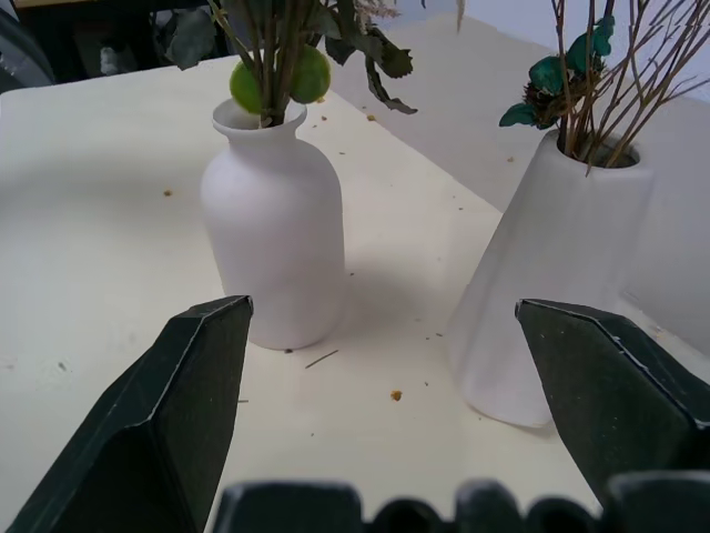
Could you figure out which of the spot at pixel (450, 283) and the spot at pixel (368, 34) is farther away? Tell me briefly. It's the spot at pixel (450, 283).
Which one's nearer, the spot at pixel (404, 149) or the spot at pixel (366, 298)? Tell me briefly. The spot at pixel (366, 298) is nearer.
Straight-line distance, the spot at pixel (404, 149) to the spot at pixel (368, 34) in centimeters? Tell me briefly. I'd say 30.9 centimetres.
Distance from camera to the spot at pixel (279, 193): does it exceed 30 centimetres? Nope.
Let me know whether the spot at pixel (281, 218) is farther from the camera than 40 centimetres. Nope.
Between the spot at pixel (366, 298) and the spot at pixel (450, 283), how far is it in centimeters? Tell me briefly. I'd say 6.4 centimetres.
